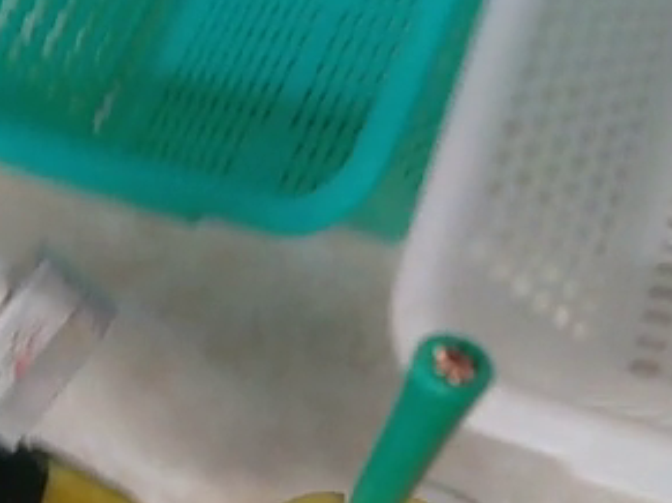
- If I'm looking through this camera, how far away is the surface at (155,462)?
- 40.5 centimetres.
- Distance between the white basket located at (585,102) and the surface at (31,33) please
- 28.1 centimetres.
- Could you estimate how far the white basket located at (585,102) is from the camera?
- 31.5 centimetres.
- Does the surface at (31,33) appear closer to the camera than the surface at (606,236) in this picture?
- No.
